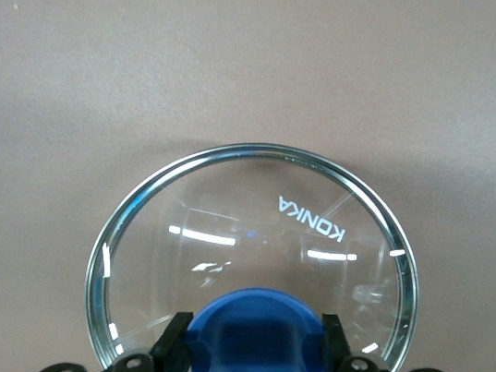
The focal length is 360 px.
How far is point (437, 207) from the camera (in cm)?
24.4
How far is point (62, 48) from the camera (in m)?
0.219
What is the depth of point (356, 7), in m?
0.218
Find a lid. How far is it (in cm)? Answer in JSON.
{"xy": [235, 217], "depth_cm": 23.1}
